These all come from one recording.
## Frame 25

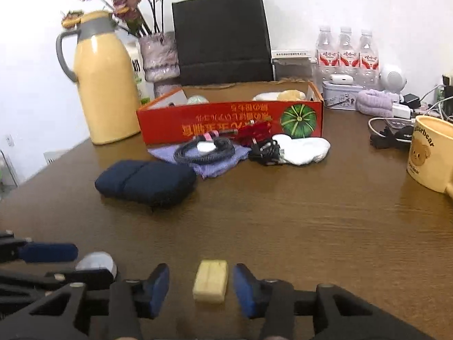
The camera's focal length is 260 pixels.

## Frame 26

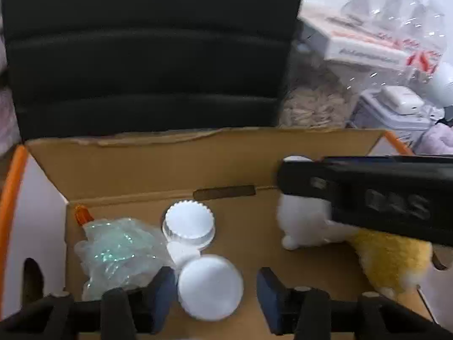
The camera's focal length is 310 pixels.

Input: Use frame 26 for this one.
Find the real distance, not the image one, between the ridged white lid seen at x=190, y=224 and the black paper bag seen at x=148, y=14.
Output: 171 millimeters
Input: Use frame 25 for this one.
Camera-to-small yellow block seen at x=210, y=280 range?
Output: 180 millimeters
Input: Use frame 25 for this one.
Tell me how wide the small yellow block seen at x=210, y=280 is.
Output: 24 millimeters
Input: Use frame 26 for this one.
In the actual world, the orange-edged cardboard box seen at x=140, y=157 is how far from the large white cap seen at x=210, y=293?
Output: 112 millimeters
